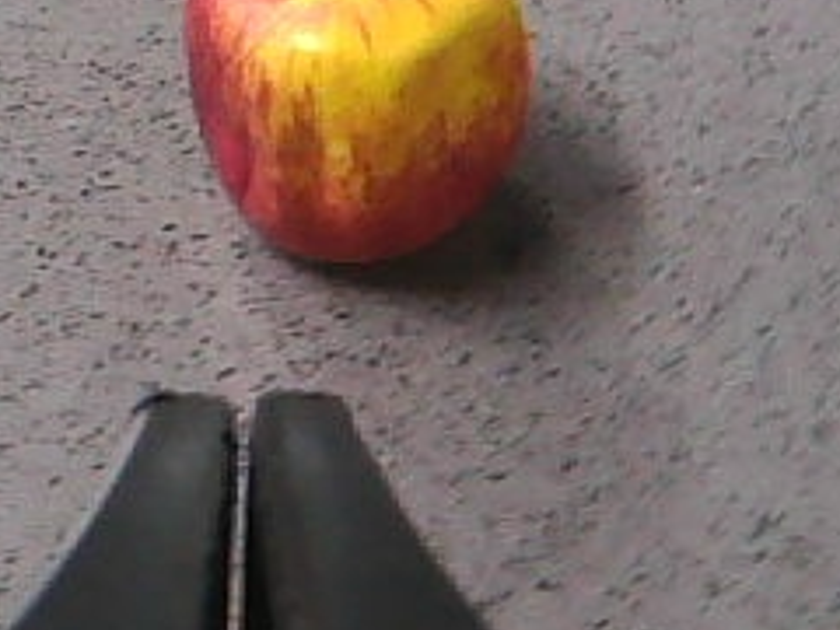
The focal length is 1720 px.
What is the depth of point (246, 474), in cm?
10.8
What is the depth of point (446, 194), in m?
0.347
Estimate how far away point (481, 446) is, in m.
0.340
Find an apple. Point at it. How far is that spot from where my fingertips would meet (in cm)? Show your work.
Where the fingertips would meet: at (245, 518), depth: about 12.0 cm
Apple: at (355, 5), depth: about 33.0 cm
Ahead = object depth - fingertip depth = 33.0 - 12.0 = 21.0 cm
Right of the fingertips: about 2.1 cm
Down from the fingertips: about -4.6 cm
Distance = sqrt(ahead^2 + right^2 + down^2) = sqrt(21.0^2 + 2.1^2 + (-4.6)^2) = 21.6 cm
